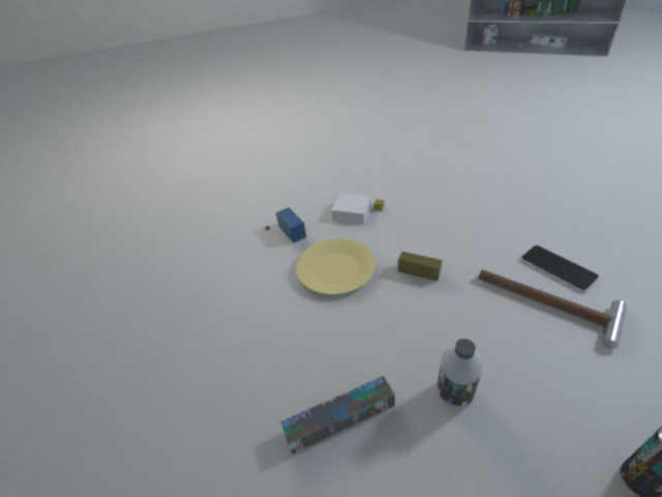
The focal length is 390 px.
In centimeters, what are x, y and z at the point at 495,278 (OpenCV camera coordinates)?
(36.9, 6.6, 86.3)

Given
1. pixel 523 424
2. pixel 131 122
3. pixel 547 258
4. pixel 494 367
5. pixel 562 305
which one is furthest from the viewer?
pixel 131 122

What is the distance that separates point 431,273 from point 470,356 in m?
0.32

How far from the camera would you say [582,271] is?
34.42 inches

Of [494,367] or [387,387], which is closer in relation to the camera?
[387,387]

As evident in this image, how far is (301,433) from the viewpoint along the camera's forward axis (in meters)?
0.63

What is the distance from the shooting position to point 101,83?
2.40 metres

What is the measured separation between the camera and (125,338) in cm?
86.3

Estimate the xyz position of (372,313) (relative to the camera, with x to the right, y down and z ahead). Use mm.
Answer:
(92, 143, 851)

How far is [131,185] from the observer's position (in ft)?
4.54

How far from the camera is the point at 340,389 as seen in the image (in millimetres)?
723

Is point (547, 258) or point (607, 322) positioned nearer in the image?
point (607, 322)

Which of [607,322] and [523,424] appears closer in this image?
[523,424]

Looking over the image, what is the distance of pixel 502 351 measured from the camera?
75.2 cm

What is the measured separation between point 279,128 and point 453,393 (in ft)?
4.31

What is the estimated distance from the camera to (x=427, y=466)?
61.2cm

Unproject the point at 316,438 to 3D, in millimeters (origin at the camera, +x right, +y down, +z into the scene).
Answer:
(-25, 317, 644)

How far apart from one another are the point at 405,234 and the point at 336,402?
0.52 m

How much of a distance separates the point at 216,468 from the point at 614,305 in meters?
0.81

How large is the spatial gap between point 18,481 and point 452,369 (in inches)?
29.56

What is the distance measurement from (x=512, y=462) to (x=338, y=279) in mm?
497

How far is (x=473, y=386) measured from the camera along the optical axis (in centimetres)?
62.7

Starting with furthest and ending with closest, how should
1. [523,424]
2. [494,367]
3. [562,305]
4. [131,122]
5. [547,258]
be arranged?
1. [131,122]
2. [547,258]
3. [562,305]
4. [494,367]
5. [523,424]
